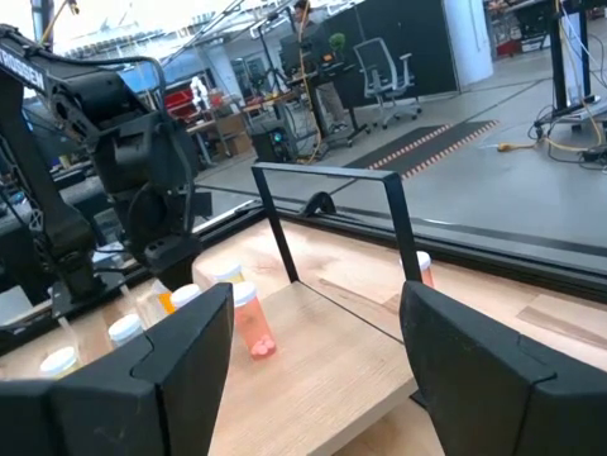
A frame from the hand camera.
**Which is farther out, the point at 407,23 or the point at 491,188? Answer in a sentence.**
Comparing the point at 407,23 with the point at 491,188, the object at greater depth is the point at 407,23.

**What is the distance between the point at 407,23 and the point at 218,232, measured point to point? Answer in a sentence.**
The distance of the point at 407,23 from the point at 218,232 is about 3.78 metres.

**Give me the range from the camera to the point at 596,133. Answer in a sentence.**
Measured from the camera, the point at 596,133 is 2.50 metres away.

